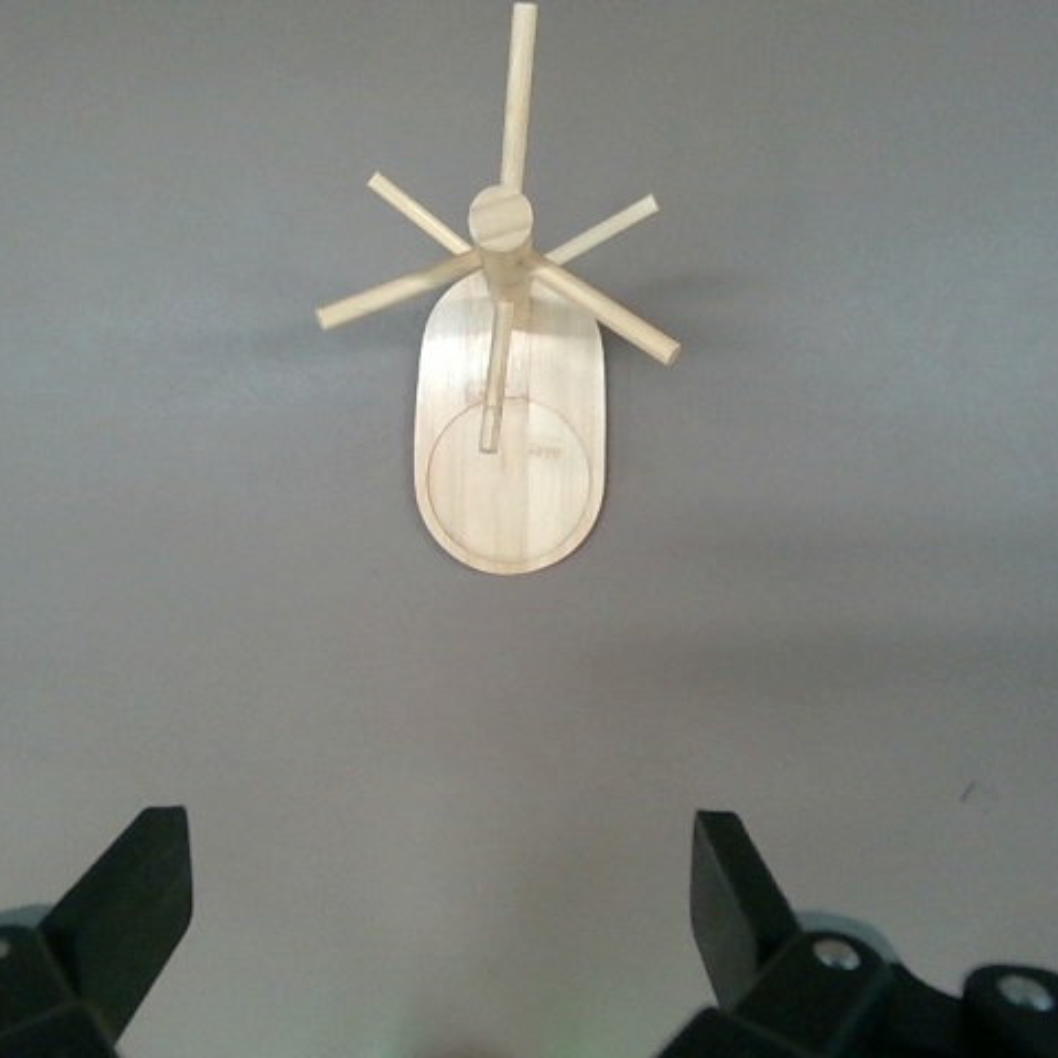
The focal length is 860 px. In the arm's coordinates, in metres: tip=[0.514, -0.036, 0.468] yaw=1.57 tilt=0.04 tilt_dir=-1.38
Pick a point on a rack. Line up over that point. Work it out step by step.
Rack: at (501, 329)
Where the gripper would land: (504, 563)
Offset right in the image ≈ 0.006 m
Offset up in the image ≈ 0.146 m
Image right, in the arm's axes = (cos(yaw), sin(yaw)) = (cos(1.57), sin(1.57)) = (0.001, 1.000)
Image up, in the arm's axes = (-sin(yaw), cos(yaw)) = (-1.000, 0.001)
Move = offset right × image right + offset up × image up = 0.006 × (0.001, 1.000) + 0.146 × (-1.000, 0.001) = (-0.146, 0.006) m
Goal = tip + move = (0.514, -0.036) + (-0.146, 0.006) = (0.368, -0.030) m
Length of the move = √((-0.146)² + 0.006²) = 0.146 m
Lined up before the move (within 0.02 m)? 0.146 ≥ 0.02, so no
